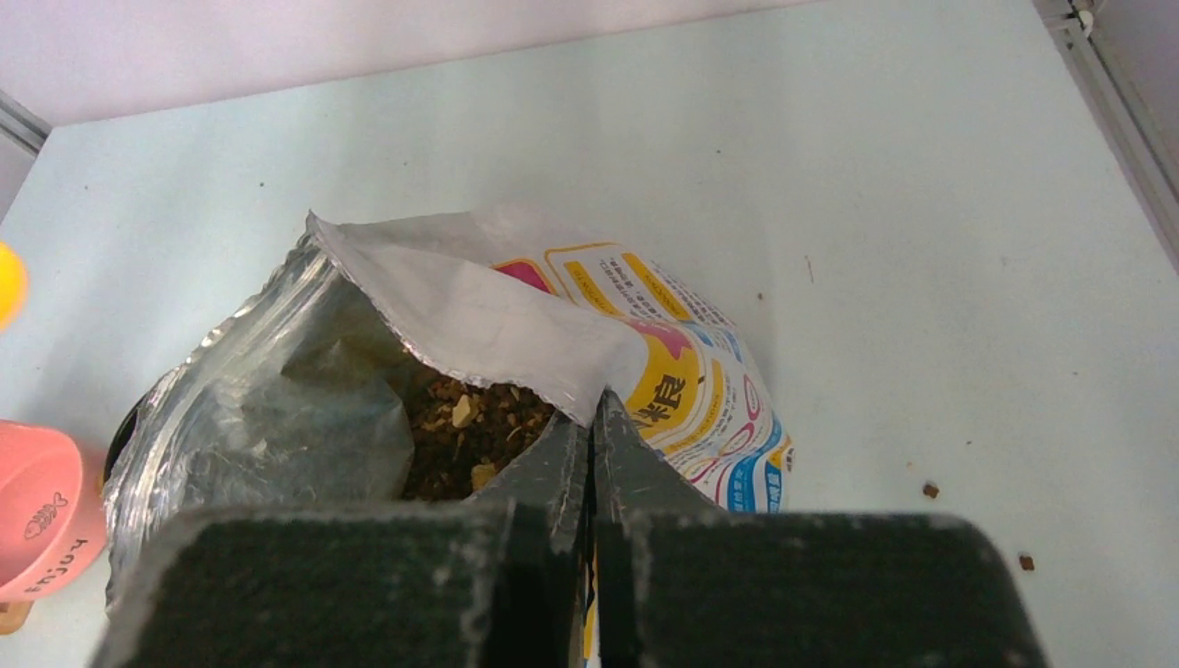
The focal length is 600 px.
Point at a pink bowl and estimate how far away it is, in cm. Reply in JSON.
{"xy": [50, 473], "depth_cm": 47.6}
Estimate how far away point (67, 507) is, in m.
0.461
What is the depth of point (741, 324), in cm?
46.0
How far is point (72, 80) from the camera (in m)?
0.685
